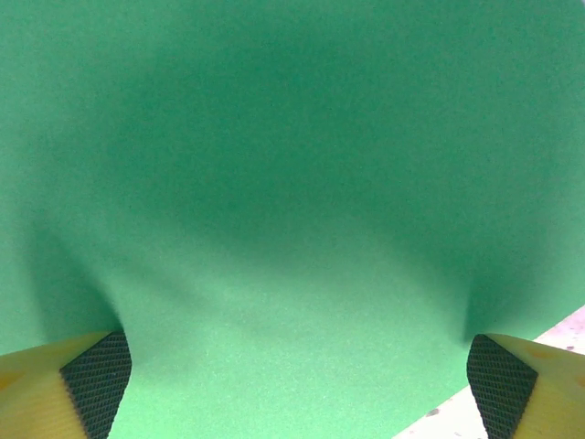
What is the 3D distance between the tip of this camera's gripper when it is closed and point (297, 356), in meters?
0.002

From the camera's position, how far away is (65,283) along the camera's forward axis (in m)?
0.085

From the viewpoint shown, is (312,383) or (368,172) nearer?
(368,172)

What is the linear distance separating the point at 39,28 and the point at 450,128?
0.083m

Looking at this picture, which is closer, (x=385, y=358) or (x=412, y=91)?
(x=412, y=91)

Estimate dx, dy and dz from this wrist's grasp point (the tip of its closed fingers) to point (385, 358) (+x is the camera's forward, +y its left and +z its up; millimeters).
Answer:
(4, -24, -4)

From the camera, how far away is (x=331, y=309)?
9.0cm

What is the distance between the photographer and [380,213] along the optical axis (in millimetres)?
81

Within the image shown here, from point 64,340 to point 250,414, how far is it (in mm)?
54

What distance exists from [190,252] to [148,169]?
0.021m

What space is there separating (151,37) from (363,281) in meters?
0.069

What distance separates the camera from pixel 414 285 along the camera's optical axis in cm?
8.8

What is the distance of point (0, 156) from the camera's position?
7.4 cm

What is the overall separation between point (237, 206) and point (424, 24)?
53mm

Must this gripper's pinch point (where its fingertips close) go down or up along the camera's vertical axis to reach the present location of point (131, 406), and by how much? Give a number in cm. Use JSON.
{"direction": "down", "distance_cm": 1.9}

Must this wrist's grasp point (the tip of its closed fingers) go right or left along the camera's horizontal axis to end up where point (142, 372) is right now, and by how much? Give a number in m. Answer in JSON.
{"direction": "left", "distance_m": 0.042}

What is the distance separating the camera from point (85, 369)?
0.076 metres

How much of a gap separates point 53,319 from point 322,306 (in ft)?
0.223

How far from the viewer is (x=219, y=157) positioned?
0.075m

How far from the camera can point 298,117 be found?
73 mm

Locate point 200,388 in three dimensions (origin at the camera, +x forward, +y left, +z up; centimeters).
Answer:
(9.8, 2.5, -4.7)

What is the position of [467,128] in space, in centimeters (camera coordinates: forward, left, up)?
(7.6, -3.8, 2.0)

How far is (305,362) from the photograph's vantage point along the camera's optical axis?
0.095 m

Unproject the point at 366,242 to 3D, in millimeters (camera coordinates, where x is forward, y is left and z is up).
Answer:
(83, -17, -6)
